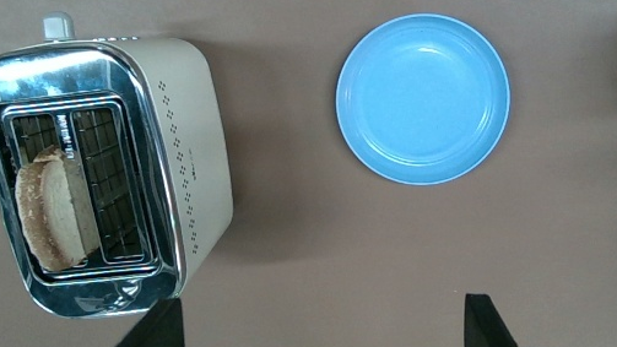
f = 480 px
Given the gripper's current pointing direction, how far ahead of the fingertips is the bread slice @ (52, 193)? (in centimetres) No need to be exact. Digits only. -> 22
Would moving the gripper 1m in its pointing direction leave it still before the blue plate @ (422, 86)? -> No
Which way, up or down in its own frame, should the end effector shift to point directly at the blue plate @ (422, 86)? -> up
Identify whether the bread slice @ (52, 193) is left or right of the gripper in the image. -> left
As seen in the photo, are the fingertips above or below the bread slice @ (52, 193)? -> Below
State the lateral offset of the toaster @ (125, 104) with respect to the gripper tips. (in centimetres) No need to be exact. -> left by 18
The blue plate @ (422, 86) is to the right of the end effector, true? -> Yes
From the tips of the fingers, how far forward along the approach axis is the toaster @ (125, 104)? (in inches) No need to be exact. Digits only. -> 9
